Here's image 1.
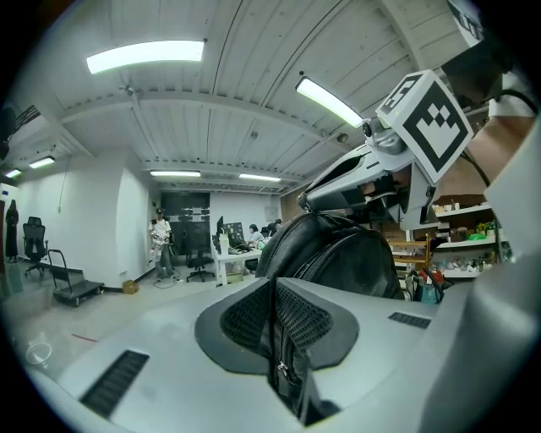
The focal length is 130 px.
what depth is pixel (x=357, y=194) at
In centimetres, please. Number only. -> 12
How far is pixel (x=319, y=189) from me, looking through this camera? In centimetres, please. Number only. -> 16
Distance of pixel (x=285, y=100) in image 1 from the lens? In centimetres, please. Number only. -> 150
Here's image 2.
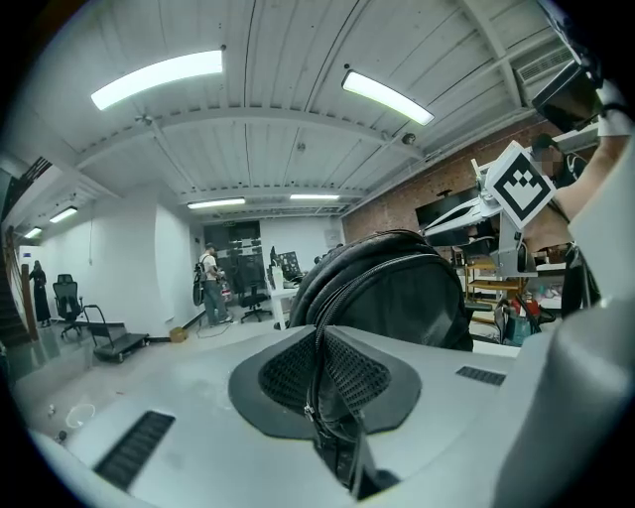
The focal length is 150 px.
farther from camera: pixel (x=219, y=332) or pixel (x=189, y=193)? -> pixel (x=189, y=193)
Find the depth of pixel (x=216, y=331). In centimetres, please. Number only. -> 222
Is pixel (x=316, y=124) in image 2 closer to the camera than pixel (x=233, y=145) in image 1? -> yes
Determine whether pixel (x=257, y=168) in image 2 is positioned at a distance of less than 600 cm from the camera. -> yes
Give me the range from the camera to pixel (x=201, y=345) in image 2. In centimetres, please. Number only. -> 172
